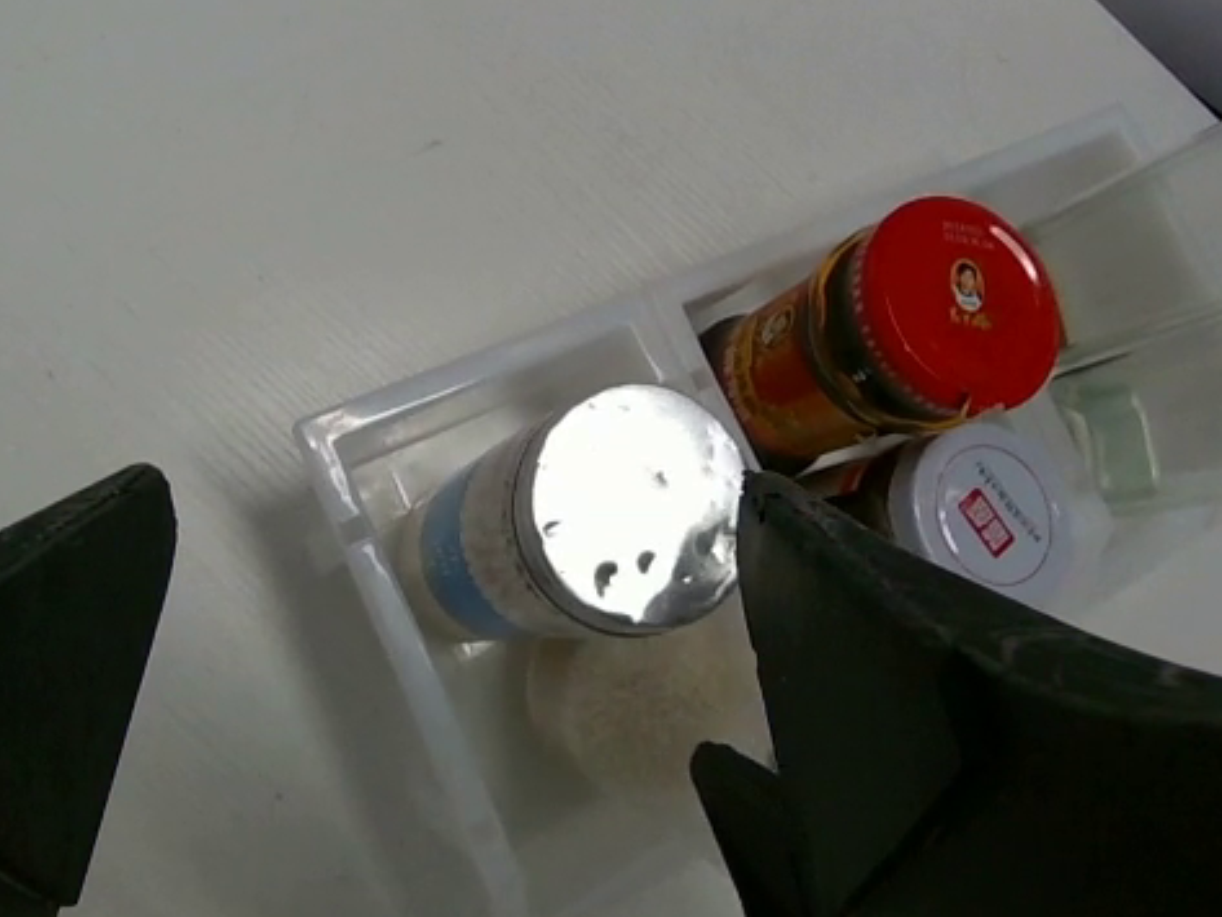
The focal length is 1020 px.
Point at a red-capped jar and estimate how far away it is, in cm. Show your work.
Location: (923, 326)
Edges: (841, 244), (934, 429)
Size in the image = sqrt((934 - 841)^2 + (429 - 244)^2) = 207 px
Physical size: about 5.9 cm
Depth = focal length * physical size / size in the image = 1020 * 5.9 / 207 = 29.1 cm
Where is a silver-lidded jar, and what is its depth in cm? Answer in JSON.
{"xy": [590, 528], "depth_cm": 22.2}
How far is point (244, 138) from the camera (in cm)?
38.7
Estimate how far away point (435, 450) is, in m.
0.372
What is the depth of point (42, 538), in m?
0.110
